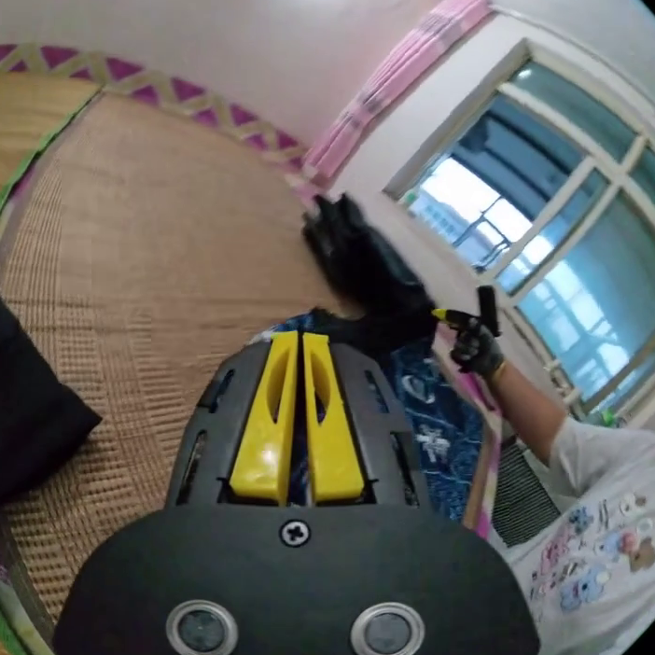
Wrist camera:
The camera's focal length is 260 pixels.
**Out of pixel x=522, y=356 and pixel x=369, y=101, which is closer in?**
Pixel x=522, y=356

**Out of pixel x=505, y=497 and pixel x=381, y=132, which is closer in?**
Pixel x=505, y=497

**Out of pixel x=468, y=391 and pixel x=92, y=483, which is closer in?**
Pixel x=92, y=483

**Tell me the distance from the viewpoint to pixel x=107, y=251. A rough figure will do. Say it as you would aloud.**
Two hundred thirty-three millimetres

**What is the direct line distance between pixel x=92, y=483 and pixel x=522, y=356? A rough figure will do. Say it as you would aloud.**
One thousand six hundred twenty-five millimetres

